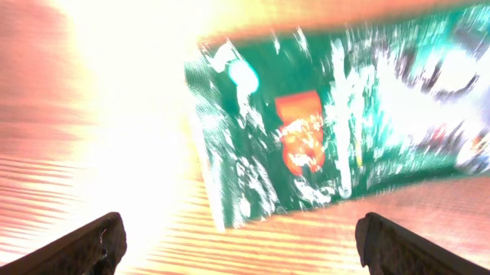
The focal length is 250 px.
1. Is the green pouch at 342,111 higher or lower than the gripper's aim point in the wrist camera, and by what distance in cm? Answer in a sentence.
In the wrist view, the vertical jog that puts the tool tip in line with the green pouch at 342,111 is 1.2 centimeters up.
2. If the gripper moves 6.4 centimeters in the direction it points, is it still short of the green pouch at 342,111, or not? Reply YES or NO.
YES
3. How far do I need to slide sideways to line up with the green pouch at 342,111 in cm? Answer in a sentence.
The lateral offset of the green pouch at 342,111 from the gripper fingertips is 6.8 centimeters right.
